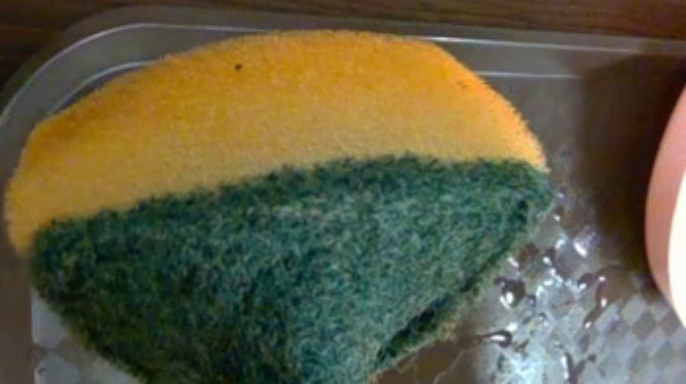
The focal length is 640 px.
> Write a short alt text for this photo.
Two-tone kitchen sponge on a wet tray
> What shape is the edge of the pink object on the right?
Curved, like part of a circle
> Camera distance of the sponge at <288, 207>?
The sponge at <288, 207> is at a depth of 6.2 centimeters.
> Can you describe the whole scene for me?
A sponge with a yellow-orange foam layer and a dark green scouring layer rests on a clear or greyish tray. Drops of water are scattered on the tray beside it, and part of a pink object shows at the right edge. A dark brown surface is visible behind the tray.
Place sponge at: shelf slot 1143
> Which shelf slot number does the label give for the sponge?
The label gives shelf slot 1143.
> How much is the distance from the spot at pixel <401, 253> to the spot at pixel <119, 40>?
As the crow flies, the spot at pixel <401, 253> to the spot at pixel <119, 40> is 12.5 centimeters.
